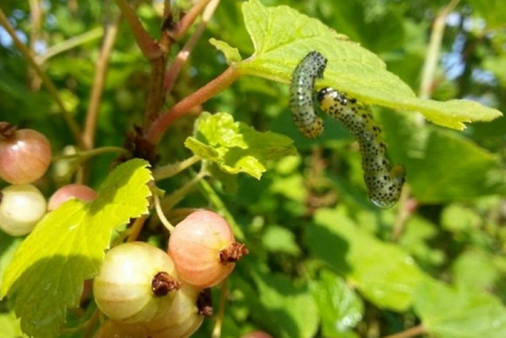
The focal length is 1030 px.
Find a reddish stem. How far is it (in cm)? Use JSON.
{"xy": [191, 103], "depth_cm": 12.5}
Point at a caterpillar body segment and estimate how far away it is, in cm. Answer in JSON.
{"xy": [368, 146], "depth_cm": 13.2}
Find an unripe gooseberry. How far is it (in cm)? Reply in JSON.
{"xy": [135, 283], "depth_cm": 11.2}
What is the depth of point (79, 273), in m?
0.115
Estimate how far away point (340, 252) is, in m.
0.197
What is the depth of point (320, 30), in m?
0.133
